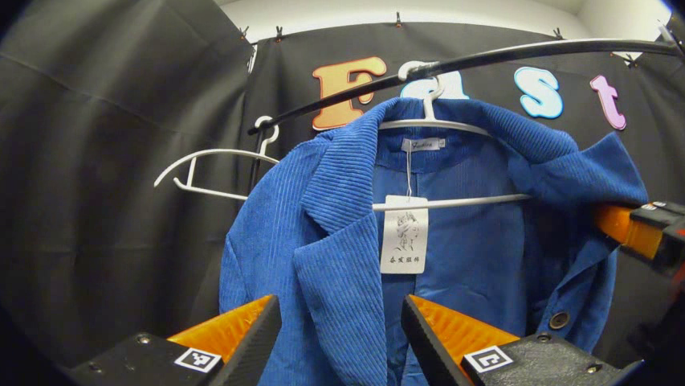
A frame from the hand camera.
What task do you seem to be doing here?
Handling a jacket on a hanger
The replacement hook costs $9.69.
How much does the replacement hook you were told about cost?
$9.69
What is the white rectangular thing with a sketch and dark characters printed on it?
A paper hang tag
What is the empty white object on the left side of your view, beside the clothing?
A clothes hanger
Give me the range from the camera to the surface at [446, 71]. In mm, please. Return JSON.
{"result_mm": 253}
the depth at the black rail @ [475, 59] (mm)? Return JSON.
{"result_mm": 222}
